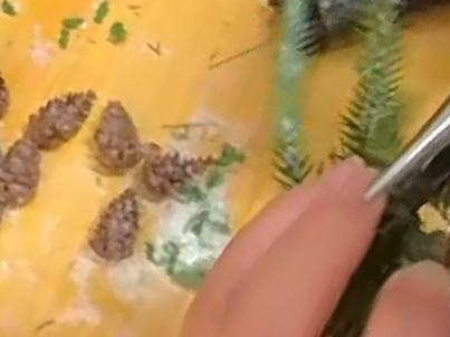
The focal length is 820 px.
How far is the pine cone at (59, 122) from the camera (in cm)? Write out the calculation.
Edges: (33, 146), (90, 91)
Physical size ≈ 4.1 cm
Size in the image = sqrt((90 - 33)^2 + (146 - 91)^2) = 79 px
Distance from the camera = focal length * physical size / size in the image = 820 * 4.1 / 79 = 42.6 cm
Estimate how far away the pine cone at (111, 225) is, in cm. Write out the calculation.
Edges: (136, 191), (101, 259)
Physical size ≈ 3.8 cm
Size in the image = sqrt((136 - 101)^2 + (259 - 191)^2) = 76 px
Distance from the camera = focal length * physical size / size in the image = 820 * 3.8 / 76 = 41.0 cm
